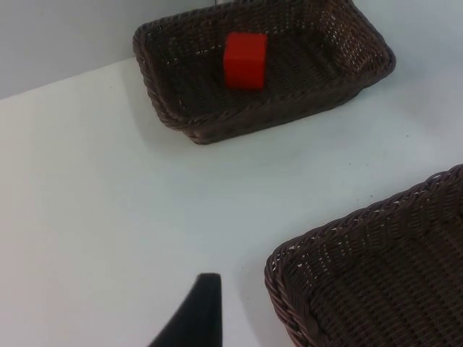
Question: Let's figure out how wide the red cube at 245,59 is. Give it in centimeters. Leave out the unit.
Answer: 5.1

